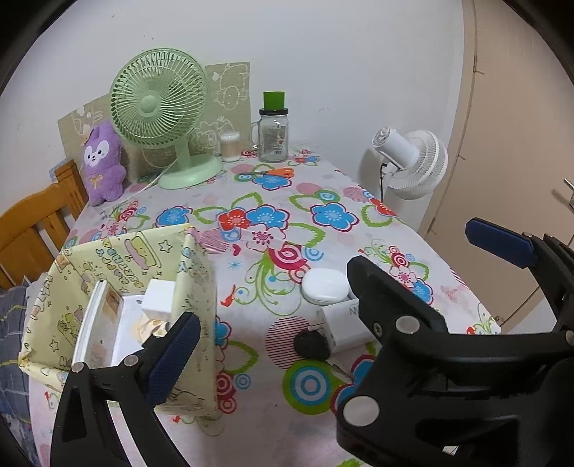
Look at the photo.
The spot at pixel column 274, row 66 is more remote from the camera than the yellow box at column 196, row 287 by 31 cm.
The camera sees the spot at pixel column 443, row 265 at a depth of 29 cm.
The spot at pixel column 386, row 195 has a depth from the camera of 103 cm.
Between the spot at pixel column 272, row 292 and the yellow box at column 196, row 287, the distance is 11 cm.
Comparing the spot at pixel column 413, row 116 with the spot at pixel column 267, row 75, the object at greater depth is the spot at pixel column 413, row 116.
